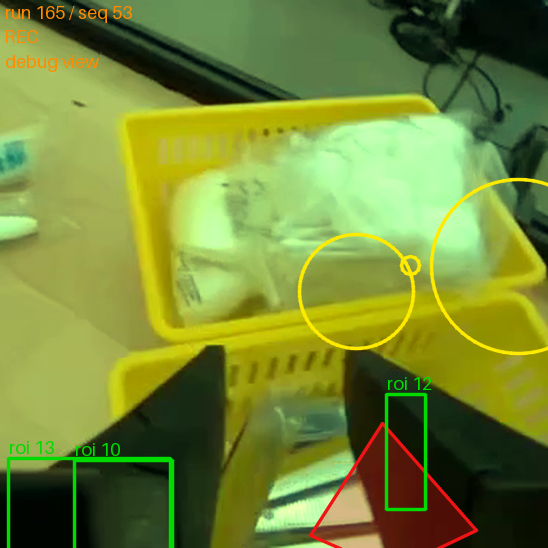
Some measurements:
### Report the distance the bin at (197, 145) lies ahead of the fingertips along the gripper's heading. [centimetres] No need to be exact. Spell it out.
Fifteen centimetres

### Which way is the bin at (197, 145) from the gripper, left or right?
Left

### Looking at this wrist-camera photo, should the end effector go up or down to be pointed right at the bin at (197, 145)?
Up

